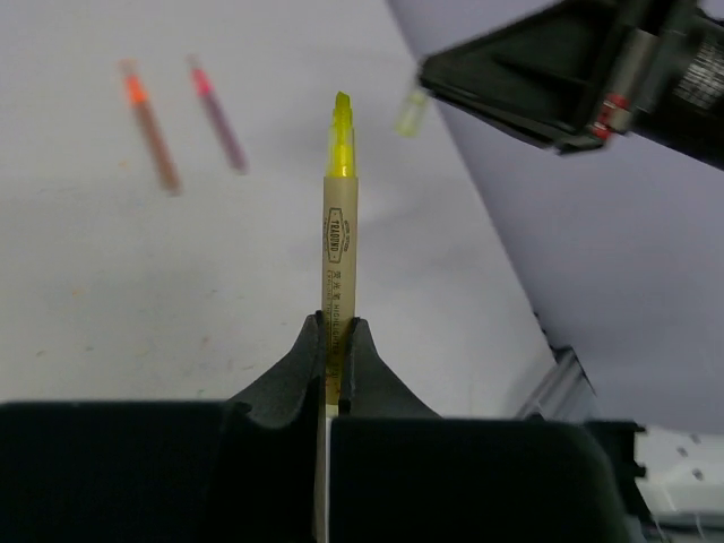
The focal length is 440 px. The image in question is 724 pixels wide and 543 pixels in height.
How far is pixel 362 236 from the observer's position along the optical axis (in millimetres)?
492

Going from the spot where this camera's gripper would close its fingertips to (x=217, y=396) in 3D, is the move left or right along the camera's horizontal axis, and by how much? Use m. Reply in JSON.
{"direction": "left", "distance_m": 0.101}

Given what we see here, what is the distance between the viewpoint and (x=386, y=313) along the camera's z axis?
47.8 centimetres

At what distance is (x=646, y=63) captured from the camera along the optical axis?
19.4 cm

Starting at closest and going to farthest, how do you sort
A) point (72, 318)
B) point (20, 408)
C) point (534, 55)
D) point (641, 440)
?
point (20, 408), point (534, 55), point (72, 318), point (641, 440)

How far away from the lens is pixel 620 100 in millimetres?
197

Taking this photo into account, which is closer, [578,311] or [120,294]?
[120,294]

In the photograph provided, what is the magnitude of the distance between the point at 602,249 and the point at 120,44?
64.9 centimetres

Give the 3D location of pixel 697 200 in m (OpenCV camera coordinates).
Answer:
(0.435, -0.095, 0.564)

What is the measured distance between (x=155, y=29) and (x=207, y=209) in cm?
17.8

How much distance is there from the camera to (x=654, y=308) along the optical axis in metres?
0.631

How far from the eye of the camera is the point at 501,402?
56.5 cm

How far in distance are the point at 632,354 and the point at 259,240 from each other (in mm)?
593

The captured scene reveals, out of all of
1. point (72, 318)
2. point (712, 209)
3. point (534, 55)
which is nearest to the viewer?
point (534, 55)

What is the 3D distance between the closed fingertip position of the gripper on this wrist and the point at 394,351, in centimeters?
32.7

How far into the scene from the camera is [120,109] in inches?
13.90

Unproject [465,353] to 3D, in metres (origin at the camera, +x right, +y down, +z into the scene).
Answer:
(0.130, 0.098, 0.547)

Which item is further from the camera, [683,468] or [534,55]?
[683,468]

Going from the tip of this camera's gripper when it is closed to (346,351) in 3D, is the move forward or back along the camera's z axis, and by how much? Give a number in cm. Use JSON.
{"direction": "back", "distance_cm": 4.0}

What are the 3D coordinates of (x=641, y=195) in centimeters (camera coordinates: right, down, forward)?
(38.6, -10.9, 60.1)

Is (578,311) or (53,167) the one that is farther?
(578,311)

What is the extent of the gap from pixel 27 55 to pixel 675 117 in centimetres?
41.8

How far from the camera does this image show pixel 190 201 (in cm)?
36.8

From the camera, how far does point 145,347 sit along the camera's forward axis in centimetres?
31.0

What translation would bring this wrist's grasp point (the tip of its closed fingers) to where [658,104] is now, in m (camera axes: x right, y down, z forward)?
(0.149, -0.099, 0.061)

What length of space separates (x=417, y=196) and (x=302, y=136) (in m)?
0.182

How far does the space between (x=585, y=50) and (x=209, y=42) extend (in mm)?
366
